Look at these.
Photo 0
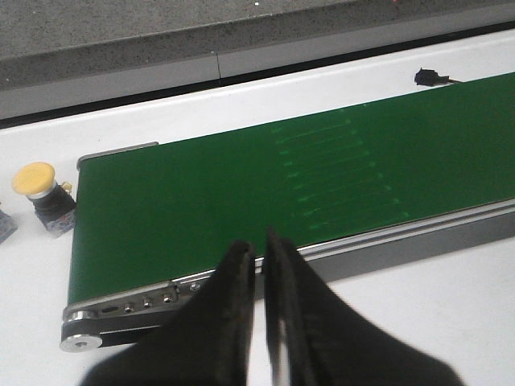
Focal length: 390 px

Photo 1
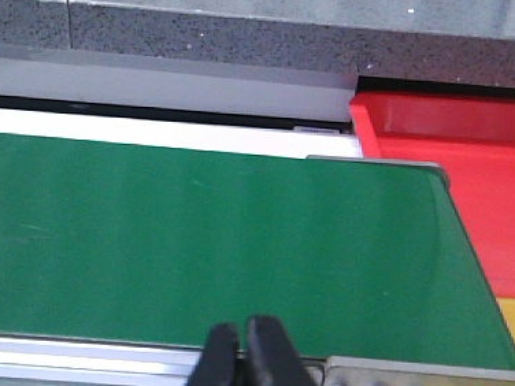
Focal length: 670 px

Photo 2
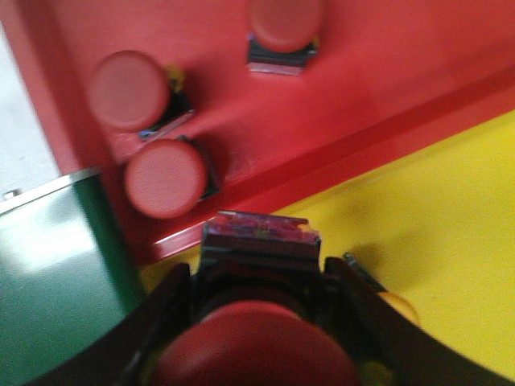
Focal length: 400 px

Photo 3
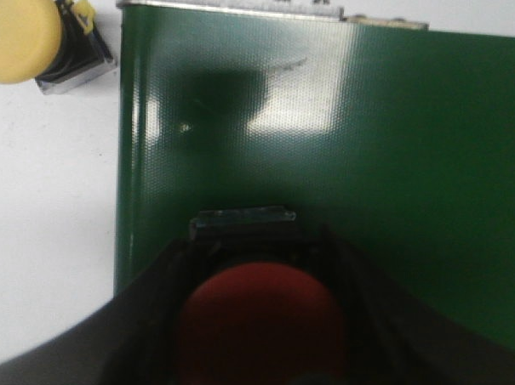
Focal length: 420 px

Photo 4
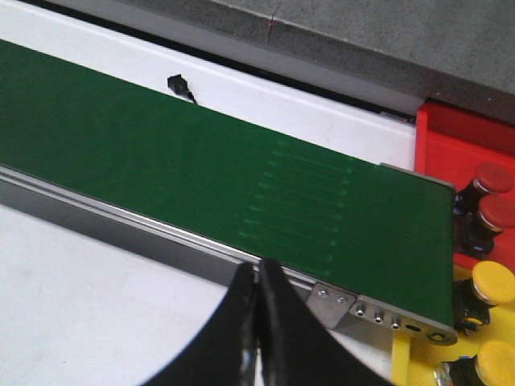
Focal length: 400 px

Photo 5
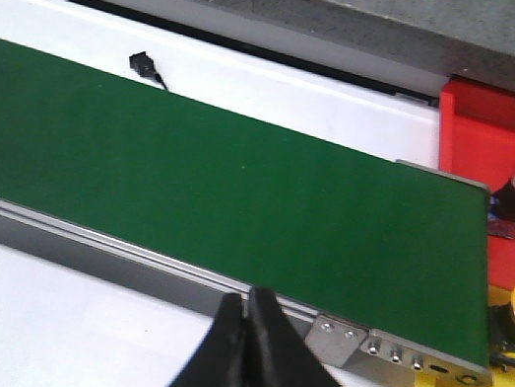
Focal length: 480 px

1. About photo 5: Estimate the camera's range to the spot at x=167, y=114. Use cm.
39.2
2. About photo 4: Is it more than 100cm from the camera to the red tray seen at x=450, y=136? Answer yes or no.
No.
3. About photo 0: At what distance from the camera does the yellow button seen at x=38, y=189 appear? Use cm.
36.2
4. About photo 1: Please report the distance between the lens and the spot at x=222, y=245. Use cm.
29.6
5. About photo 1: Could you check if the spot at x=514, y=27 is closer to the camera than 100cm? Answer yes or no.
Yes.
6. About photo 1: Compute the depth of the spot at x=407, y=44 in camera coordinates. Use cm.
50.1
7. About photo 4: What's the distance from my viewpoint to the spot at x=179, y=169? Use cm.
36.0
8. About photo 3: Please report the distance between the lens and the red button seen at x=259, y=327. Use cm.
9.9
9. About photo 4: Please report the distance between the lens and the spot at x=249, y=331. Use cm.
8.0
